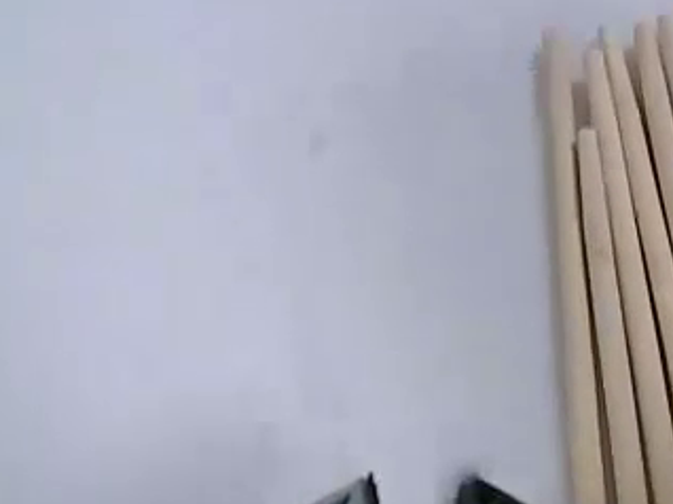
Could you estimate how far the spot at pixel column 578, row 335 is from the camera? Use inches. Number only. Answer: 7.5
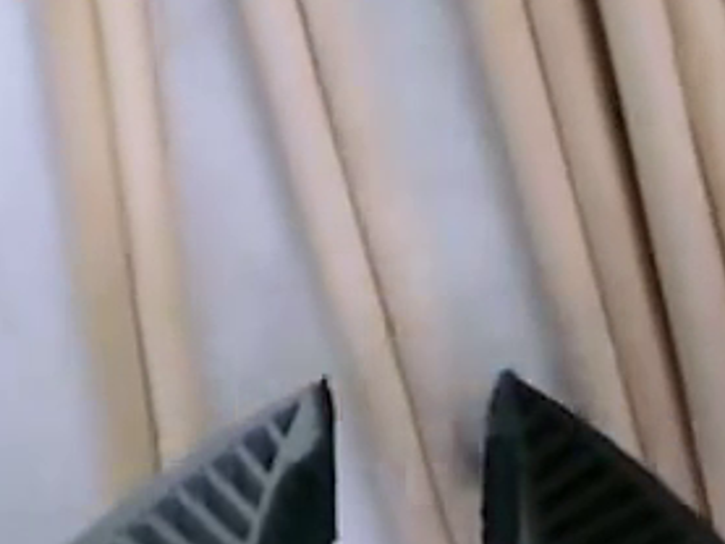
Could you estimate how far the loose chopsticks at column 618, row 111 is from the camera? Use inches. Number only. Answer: 4.9
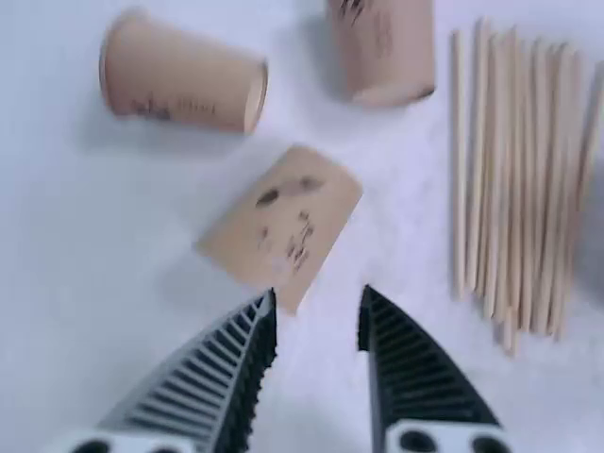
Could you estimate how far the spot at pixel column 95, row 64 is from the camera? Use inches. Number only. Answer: 13.0
